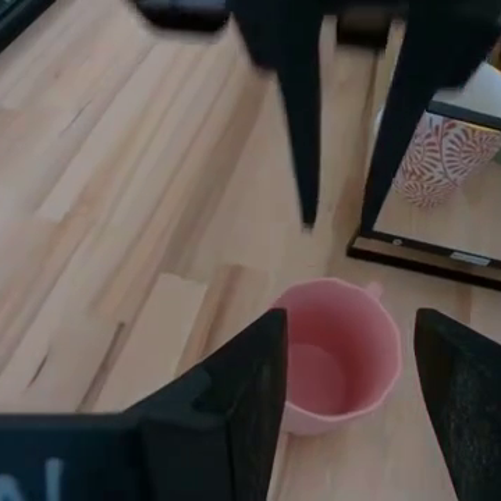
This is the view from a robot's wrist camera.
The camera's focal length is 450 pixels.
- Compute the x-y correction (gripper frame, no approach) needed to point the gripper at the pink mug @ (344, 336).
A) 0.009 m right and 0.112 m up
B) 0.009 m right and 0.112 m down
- B)
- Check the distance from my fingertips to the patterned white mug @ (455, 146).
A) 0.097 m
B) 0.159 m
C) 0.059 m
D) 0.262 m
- D)
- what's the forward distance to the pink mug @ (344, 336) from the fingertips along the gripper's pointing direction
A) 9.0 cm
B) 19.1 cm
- B)
